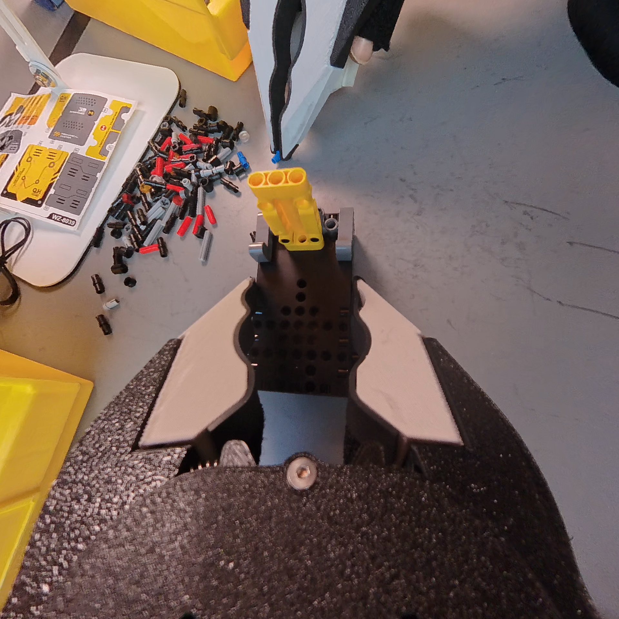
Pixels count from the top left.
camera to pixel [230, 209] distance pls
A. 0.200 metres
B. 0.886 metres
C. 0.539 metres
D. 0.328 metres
A.

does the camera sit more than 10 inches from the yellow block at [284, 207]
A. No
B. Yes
A.

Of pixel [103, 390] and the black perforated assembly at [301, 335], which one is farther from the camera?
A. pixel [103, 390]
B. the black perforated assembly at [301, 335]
A.

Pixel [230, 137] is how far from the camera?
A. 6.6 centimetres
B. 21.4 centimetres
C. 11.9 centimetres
B.

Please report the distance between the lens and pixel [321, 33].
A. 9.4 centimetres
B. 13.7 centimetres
B.

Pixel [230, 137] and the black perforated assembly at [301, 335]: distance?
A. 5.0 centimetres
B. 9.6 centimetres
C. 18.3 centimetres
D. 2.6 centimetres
C.

